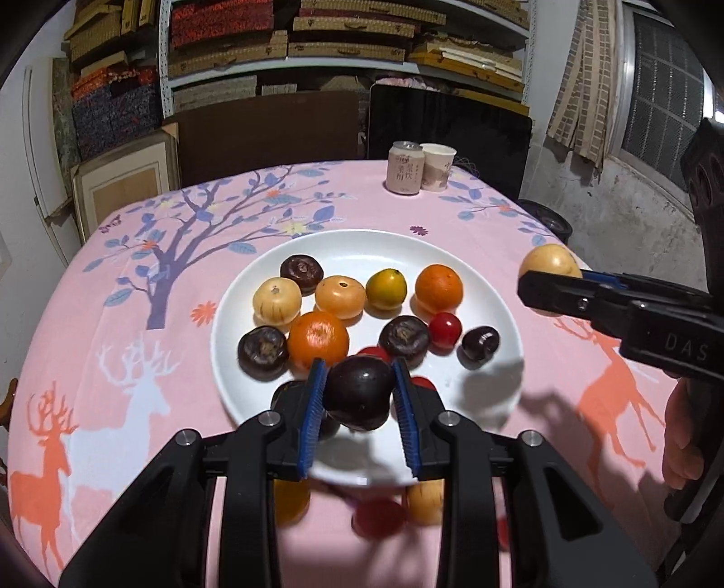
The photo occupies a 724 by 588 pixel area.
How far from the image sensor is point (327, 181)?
48.9 centimetres

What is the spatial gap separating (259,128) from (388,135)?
0.568 meters

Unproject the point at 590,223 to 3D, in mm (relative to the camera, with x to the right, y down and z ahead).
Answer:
(1236, -398, 1054)

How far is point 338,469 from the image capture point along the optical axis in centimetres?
13.8

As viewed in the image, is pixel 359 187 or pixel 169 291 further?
pixel 359 187

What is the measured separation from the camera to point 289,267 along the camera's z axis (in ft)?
0.839

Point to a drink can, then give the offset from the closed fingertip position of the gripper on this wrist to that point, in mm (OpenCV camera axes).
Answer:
(405, 168), offset (82, -256, 303)

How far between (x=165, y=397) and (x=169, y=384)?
1.3 cm

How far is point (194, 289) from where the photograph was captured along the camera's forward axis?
270 millimetres

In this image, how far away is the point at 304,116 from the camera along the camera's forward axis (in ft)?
3.321

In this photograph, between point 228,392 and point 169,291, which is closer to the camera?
point 228,392

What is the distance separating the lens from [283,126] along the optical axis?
101.4cm

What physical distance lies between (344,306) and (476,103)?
1.372 metres

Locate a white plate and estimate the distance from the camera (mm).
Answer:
[473, 276], 268 mm

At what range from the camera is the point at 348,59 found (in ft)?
2.901

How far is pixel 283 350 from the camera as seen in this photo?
0.194 meters

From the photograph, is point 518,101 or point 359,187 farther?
point 518,101

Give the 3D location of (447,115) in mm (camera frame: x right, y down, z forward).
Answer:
(421, -854, 1050)

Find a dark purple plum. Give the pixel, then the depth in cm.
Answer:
(359, 391), 10.3 cm

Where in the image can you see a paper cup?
[437,166]

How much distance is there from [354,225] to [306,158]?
3.097ft
